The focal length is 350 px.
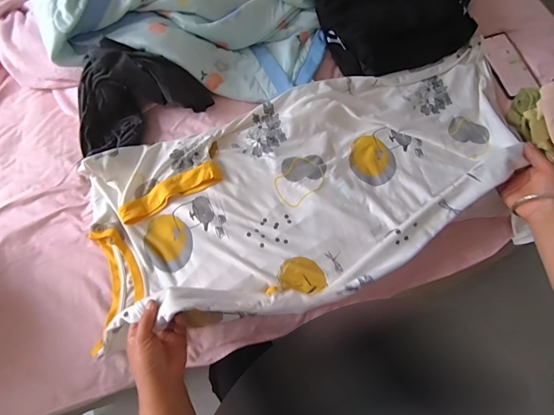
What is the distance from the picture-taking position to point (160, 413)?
0.425 meters

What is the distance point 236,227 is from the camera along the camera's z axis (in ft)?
2.042

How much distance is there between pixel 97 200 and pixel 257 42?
1.572ft

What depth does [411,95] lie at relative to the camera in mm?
718

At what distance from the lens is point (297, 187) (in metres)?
0.653

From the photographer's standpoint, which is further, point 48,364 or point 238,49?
point 238,49

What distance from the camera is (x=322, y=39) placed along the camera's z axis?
2.550 ft

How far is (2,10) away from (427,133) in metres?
0.926

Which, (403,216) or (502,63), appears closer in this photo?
(403,216)

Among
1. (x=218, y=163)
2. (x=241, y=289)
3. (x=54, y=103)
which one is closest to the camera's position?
(x=241, y=289)

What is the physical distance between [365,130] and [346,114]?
4.9 centimetres

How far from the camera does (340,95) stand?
0.696 m

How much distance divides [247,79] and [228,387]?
0.594 m

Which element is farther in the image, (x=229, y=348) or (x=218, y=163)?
(x=218, y=163)

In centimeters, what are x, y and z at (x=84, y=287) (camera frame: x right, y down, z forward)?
(-33.1, 13.7, 60.7)

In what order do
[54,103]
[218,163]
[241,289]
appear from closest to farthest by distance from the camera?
[241,289] < [218,163] < [54,103]

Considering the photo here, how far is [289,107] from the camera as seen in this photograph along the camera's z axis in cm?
70.1

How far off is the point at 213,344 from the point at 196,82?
0.495 metres

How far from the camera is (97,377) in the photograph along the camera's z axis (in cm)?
58.8

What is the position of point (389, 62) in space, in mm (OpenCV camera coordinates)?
(234, -301, 713)

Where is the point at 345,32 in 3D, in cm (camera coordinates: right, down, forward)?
(14.4, -36.7, 71.9)

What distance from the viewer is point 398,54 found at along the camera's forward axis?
710 millimetres

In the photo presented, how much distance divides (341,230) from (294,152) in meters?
0.183
